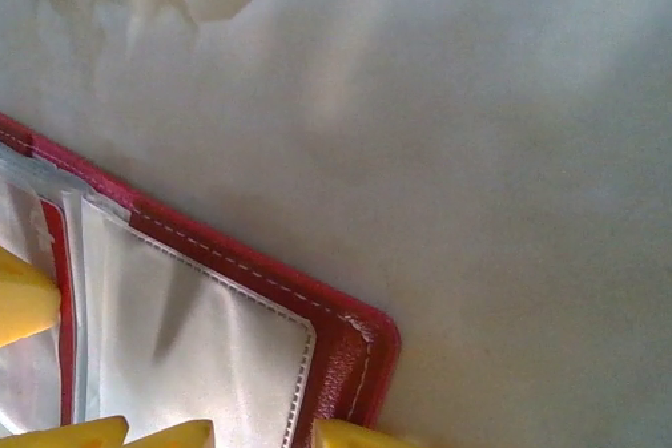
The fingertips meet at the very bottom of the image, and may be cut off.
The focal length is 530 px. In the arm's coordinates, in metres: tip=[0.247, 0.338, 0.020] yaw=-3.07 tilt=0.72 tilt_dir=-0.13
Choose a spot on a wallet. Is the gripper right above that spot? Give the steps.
Wallet: at (184, 325)
Going straight down, the gripper lands at: (286, 428)
Offset right in the picture ~ -0.026 m
Offset up in the picture ~ 0.014 m
Picture right, in the arm's axes = (cos(yaw), sin(yaw)) = (cos(-3.07), sin(-3.07)) = (-0.997, -0.072)
Picture up, in the arm's axes = (-sin(yaw), cos(yaw)) = (0.072, -0.997)
Move = offset right * picture right + offset up * picture up = -0.026 * (-0.997, -0.072) + 0.014 * (0.072, -0.997) = (0.027, -0.012) m
Target = tip + move = (0.247, 0.338) + (0.027, -0.012) = (0.274, 0.326) m
Length of the move = sqrt(0.027**2 + (-0.012)**2) = 0.030 m
Lined up (within 0.02 m)? 0.030 >= 0.02, so no
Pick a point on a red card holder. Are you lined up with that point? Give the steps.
Red card holder: at (355, 354)
Going straight down, the gripper lands at: (286, 428)
Offset right in the picture ~ 0.012 m
Offset up in the picture ~ 0.019 m
Picture right, in the arm's axes = (cos(yaw), sin(yaw)) = (cos(-3.07), sin(-3.07)) = (-0.997, -0.072)
Picture up, in the arm's axes = (-sin(yaw), cos(yaw)) = (0.072, -0.997)
Move = offset right * picture right + offset up * picture up = 0.012 * (-0.997, -0.072) + 0.019 * (0.072, -0.997) = (-0.011, -0.020) m
Target = tip + move = (0.247, 0.338) + (-0.011, -0.020) = (0.236, 0.318) m
Length of the move = sqrt((-0.011)**2 + (-0.020)**2) = 0.023 m
Lined up (within 0.02 m)? 0.023 >= 0.02, so no
